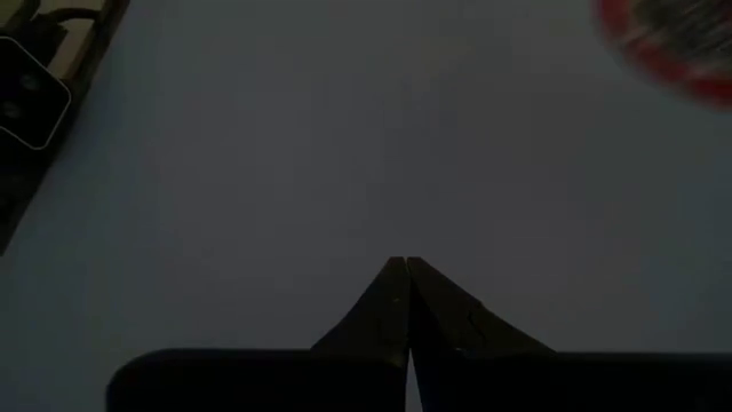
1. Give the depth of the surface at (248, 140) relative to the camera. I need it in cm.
21.3 centimeters
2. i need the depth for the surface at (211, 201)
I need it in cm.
19.5 centimeters
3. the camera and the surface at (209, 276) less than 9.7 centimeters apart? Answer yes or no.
no
